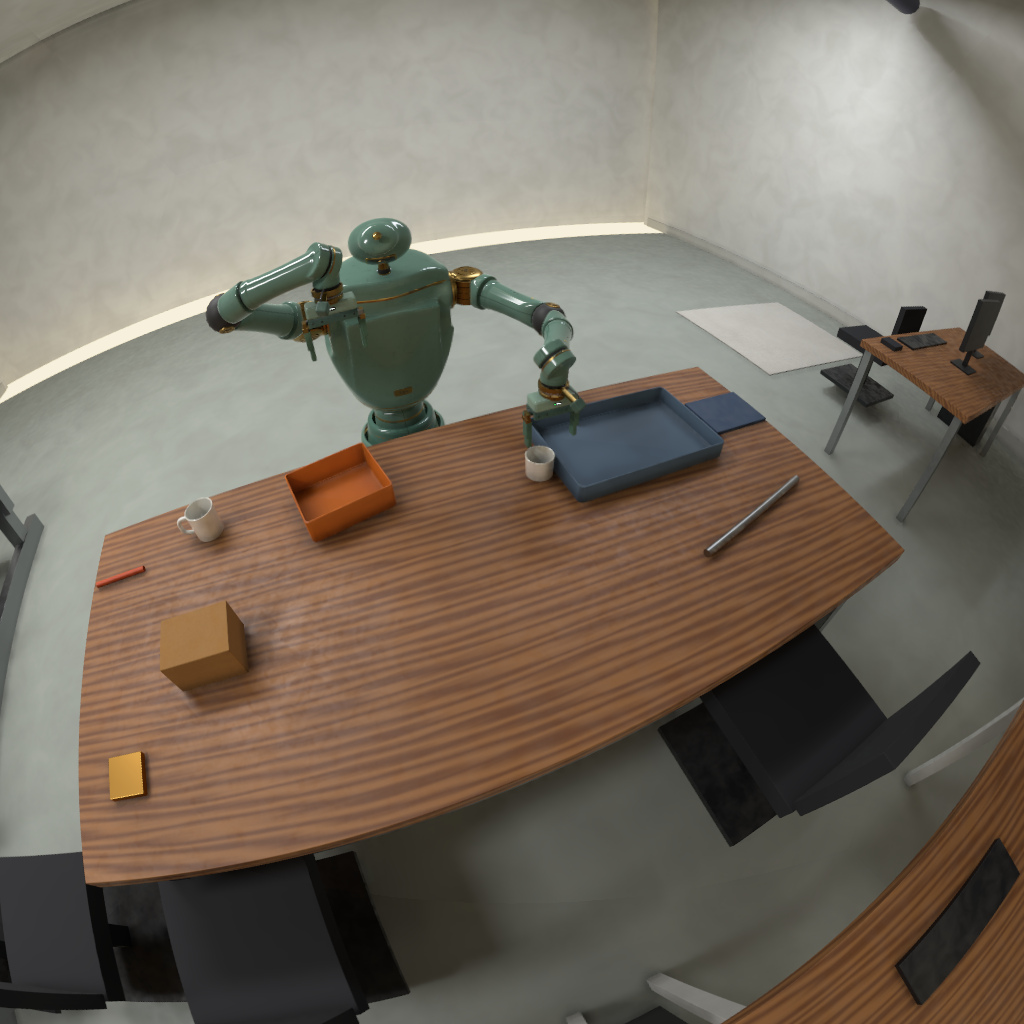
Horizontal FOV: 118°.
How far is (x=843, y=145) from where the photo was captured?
304.9 centimetres

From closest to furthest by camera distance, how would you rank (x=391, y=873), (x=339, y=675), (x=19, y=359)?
(x=339, y=675) → (x=391, y=873) → (x=19, y=359)

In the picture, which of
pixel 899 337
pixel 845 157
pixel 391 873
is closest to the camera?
pixel 391 873

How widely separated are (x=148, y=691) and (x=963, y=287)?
5.360 m

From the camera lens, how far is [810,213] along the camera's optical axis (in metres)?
3.796

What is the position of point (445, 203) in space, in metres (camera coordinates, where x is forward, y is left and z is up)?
(5.221, 0.807, 3.746)

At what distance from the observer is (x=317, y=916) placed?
0.719 m

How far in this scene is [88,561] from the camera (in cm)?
197.9

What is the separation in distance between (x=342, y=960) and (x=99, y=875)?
50.2 cm

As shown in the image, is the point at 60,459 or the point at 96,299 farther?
the point at 96,299

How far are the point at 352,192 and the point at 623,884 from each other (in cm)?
629.0

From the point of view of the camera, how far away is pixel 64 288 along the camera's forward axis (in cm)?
368.3

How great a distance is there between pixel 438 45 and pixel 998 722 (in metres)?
6.852

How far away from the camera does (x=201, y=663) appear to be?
77.4 cm

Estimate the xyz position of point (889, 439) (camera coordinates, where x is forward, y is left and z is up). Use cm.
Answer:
(264.8, -252.7, 48.5)

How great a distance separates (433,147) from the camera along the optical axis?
4.664m

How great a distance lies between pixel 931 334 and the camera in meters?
2.202

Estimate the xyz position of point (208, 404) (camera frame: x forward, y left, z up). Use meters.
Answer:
(2.960, 2.103, 0.745)

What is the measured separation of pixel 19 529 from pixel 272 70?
193.75 inches

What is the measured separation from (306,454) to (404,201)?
4182mm

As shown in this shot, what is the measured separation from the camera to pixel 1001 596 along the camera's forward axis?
1.730m

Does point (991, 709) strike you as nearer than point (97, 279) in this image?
Yes

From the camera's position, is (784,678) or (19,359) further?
(19,359)
